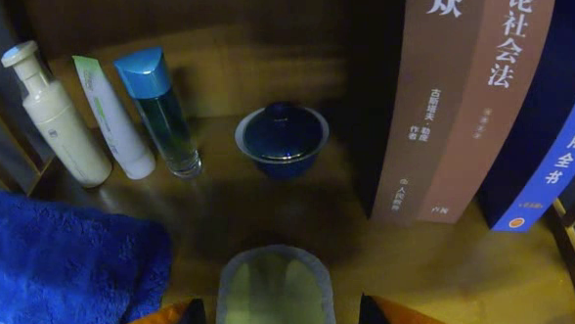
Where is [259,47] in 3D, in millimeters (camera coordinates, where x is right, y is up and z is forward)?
(-26, 126, 288)

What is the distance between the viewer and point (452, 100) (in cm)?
14.5

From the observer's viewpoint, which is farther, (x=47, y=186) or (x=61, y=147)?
(x=47, y=186)

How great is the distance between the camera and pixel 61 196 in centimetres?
28.1

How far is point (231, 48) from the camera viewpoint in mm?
289

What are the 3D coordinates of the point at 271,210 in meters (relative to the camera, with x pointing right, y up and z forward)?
(-0.013, -0.046, 0.258)

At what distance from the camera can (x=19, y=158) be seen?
25.6cm

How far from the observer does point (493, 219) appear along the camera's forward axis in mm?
216

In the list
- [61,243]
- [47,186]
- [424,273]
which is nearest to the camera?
[61,243]

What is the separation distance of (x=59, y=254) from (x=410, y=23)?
0.248 metres

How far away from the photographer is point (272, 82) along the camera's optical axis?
32.0cm

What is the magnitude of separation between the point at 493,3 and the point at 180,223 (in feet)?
0.894

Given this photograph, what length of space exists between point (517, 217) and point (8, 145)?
47.6 cm

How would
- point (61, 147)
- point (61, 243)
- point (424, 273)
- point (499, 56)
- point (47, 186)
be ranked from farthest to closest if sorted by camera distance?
point (47, 186) → point (61, 147) → point (424, 273) → point (61, 243) → point (499, 56)

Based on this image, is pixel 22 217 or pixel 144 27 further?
pixel 144 27

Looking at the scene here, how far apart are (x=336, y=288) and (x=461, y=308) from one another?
0.093 metres

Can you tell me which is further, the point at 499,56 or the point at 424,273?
the point at 424,273

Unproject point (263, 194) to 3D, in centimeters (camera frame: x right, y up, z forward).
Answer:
(-2.0, -3.2, 27.2)

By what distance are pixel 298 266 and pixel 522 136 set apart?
187 millimetres

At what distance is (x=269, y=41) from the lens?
11.14 inches

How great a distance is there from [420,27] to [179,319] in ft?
0.576

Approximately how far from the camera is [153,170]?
301mm

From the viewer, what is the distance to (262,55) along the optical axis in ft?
0.967
